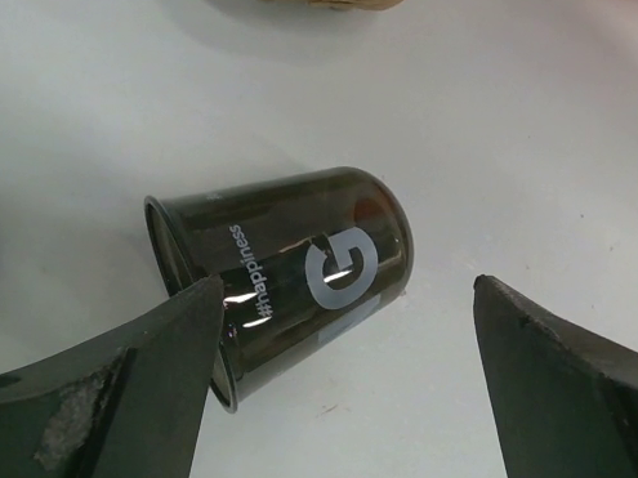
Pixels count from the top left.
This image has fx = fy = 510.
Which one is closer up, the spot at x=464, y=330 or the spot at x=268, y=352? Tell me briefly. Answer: The spot at x=268, y=352.
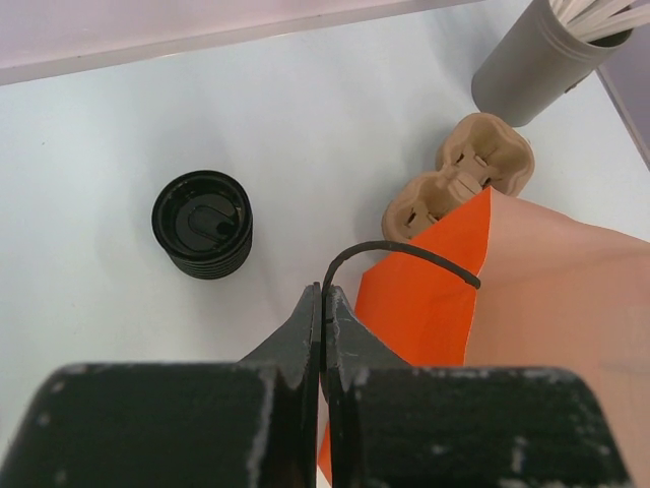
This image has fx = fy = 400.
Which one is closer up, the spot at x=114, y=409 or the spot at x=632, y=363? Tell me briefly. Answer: The spot at x=114, y=409.
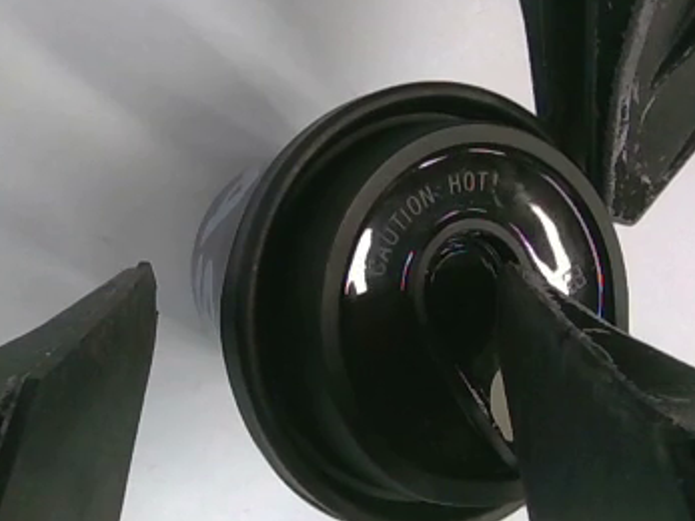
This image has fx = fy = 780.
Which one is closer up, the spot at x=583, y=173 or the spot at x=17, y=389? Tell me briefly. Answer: The spot at x=17, y=389.
